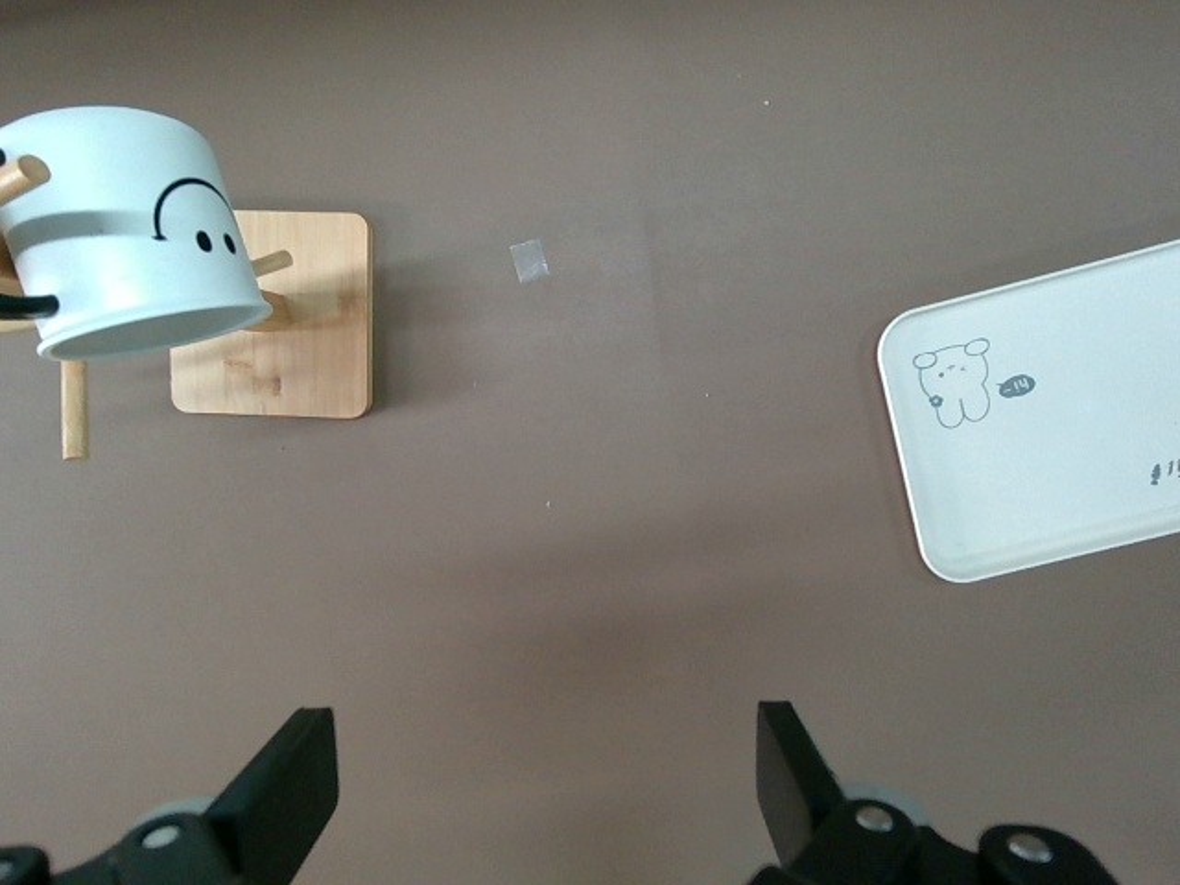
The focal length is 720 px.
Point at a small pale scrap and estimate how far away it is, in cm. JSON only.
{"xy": [530, 260], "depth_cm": 55.6}
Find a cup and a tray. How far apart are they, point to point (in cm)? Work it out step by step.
Cup: pixel (131, 231), depth ≈ 28.5 cm
Tray: pixel (1051, 423), depth ≈ 54.8 cm
Offset across the image ≈ 54.4 cm
Depth offset = 54.8 - 28.5 = 26.3 cm
Distance = √(offset across the image² + depth offset²) = √(54.4² + 26.3²) = 60.4 cm
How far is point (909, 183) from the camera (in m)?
0.537
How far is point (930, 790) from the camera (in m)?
0.581
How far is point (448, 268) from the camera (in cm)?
55.9
